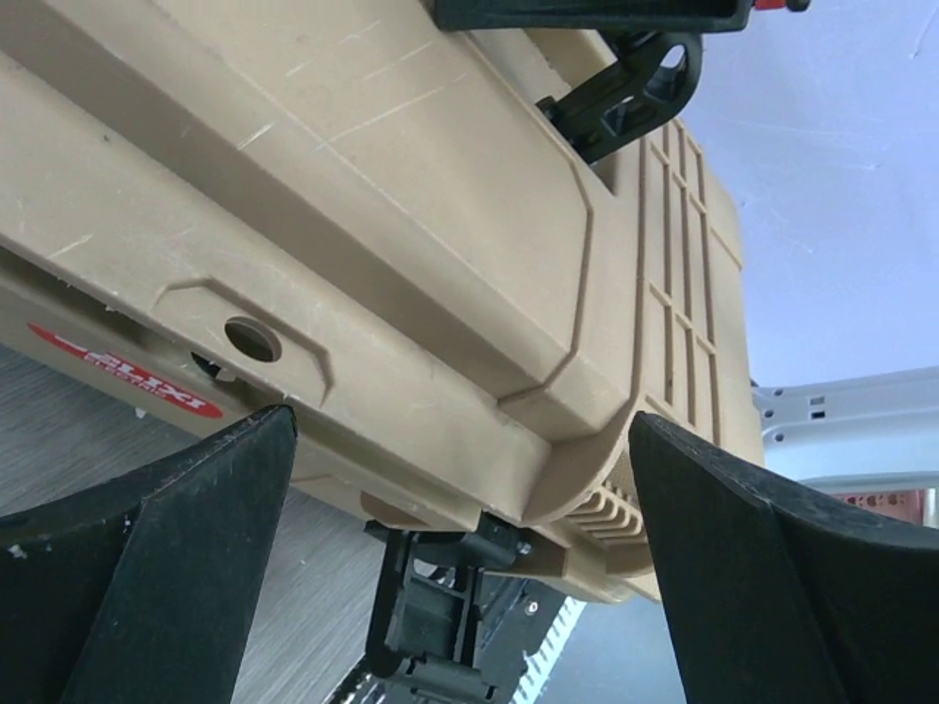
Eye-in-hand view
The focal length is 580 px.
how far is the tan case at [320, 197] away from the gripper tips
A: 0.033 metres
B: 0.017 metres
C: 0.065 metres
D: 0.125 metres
C
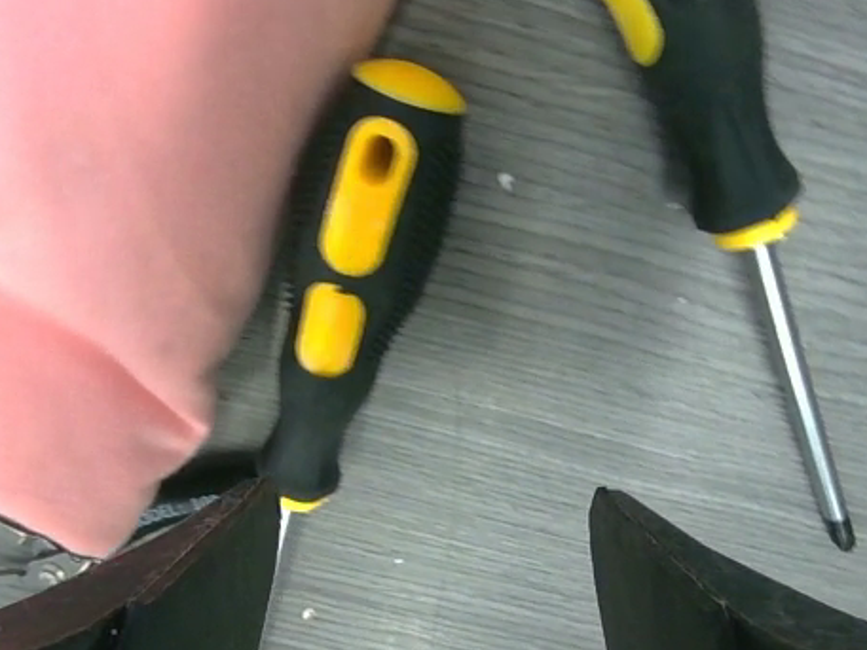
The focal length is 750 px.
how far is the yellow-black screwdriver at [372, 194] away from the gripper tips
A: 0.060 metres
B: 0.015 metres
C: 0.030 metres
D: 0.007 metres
A
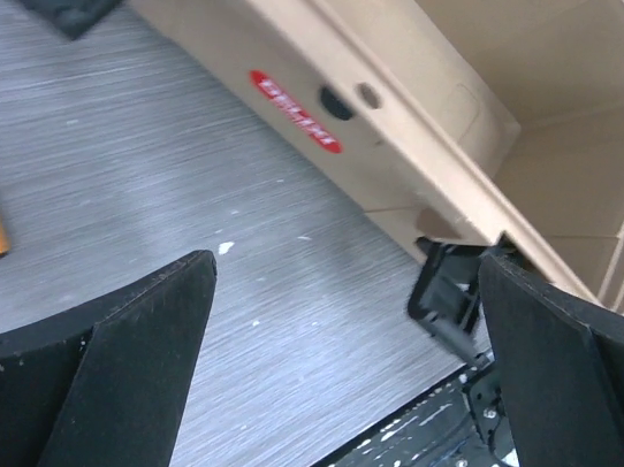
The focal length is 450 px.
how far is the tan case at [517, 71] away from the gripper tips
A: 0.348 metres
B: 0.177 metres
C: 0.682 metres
A
